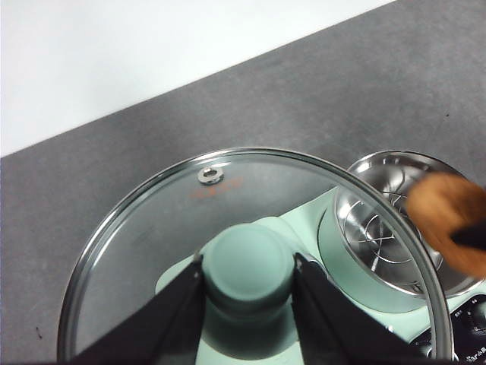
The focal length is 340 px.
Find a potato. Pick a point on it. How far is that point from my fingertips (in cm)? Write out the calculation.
Where the fingertips would meet: at (251, 265), depth ≈ 12.3 cm
Potato: at (448, 217), depth ≈ 29.8 cm
Ahead = object depth − fingertip depth = 29.8 − 12.3 = 17.5 cm
Right of the fingertips ≈ 17.1 cm
Down from the fingertips ≈ 0.0 cm
Straight-line distance = √(ahead² + right² + down²) = √(17.5² + 17.1² + 0.0²) = 24.5 cm
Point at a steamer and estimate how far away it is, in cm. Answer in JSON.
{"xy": [380, 236], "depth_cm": 37.0}
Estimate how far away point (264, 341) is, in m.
0.115
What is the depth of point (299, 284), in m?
0.100
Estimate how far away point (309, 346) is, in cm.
9.5
